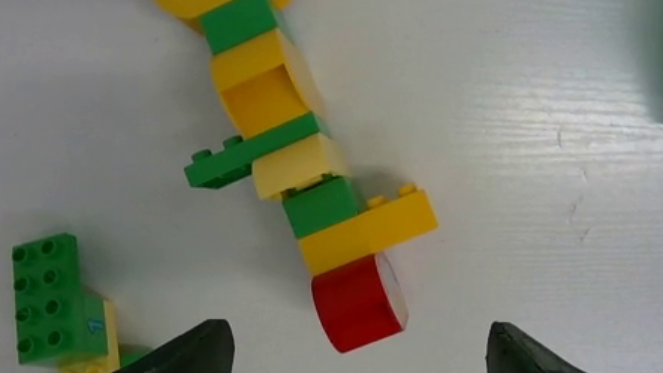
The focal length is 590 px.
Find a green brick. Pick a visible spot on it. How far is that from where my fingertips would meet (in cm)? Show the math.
Where the fingertips would meet: pixel (356, 331), depth ≈ 14.9 cm
Green brick: pixel (62, 322), depth ≈ 29.0 cm
Ahead = object depth - fingertip depth = 29.0 - 14.9 = 14.1 cm
Right of the fingertips ≈ -15.3 cm
Down from the fingertips ≈ 1.2 cm
Total distance = √(ahead² + right² + down²) = √(14.1² + (-15.3)² + 1.2²) = 20.8 cm
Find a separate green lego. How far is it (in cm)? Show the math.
Location: (250, 15)
Opposite edges: (208, 43), (279, 12)
Span in the image = √((279 - 208)² + (43 - 12)²) = 77 px
Physical span ≈ 3.3 cm
Distance = focal length · physical span / span in the image = 590 · 3.3 / 77 = 25.3 cm
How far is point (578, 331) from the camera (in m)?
0.333
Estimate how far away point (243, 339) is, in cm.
33.7
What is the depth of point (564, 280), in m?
0.324
